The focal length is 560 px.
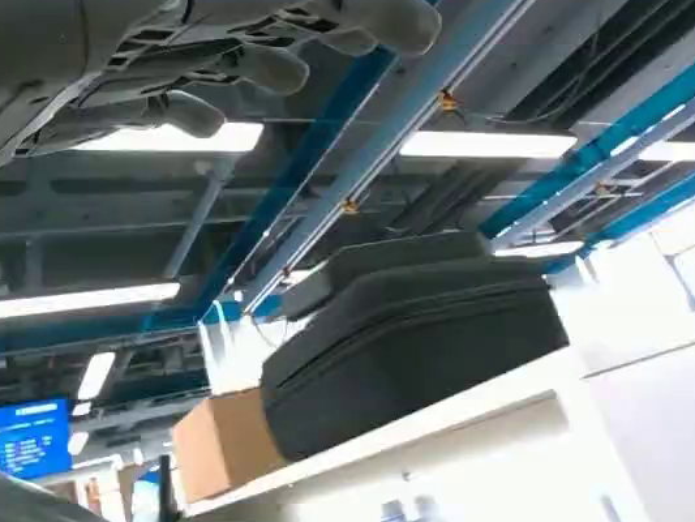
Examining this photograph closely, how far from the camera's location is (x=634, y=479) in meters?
0.261

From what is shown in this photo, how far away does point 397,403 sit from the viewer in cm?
42.3

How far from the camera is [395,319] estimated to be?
0.421 metres

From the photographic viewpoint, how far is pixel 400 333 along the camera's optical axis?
0.419 metres

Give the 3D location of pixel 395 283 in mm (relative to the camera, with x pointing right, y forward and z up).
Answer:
(35, 426, -18)

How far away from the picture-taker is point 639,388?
28.2 centimetres

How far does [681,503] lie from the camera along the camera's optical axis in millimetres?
264

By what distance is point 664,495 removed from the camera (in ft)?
0.862

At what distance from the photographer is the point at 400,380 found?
0.421m

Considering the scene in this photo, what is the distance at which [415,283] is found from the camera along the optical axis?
0.429 metres
